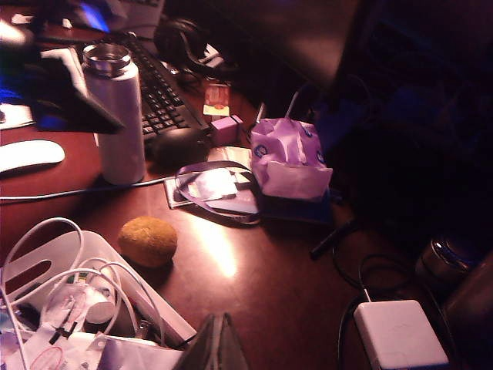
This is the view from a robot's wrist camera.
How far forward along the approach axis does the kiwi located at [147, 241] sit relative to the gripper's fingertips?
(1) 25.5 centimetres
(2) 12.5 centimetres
1

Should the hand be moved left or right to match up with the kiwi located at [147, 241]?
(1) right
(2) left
2

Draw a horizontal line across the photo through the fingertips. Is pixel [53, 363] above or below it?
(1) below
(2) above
1

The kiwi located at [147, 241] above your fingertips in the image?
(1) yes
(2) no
1

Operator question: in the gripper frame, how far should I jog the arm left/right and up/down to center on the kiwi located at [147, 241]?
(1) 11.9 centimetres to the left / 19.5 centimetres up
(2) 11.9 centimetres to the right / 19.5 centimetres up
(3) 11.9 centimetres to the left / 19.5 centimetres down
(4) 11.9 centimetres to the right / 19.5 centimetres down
3

